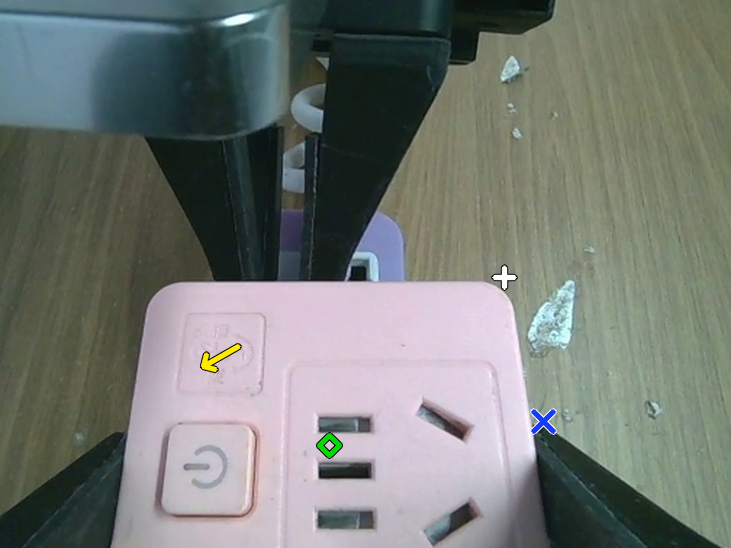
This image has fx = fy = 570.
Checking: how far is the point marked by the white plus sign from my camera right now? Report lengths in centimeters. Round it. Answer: about 20 cm
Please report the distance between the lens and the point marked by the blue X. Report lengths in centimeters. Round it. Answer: about 18 cm
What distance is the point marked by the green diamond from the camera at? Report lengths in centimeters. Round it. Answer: about 8 cm
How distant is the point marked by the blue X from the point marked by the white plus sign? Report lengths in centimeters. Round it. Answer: about 5 cm
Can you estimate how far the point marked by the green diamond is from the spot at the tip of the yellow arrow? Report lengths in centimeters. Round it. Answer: about 2 cm
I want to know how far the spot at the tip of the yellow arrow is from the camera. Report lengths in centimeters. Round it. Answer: about 8 cm
